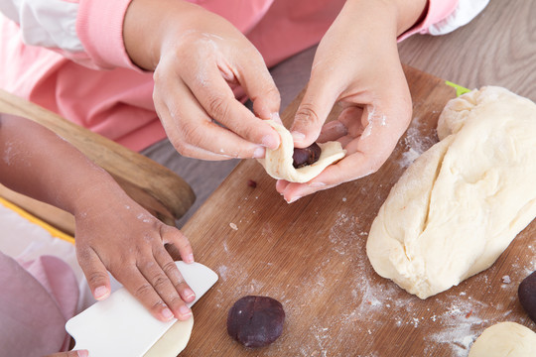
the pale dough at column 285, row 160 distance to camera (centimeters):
53.7
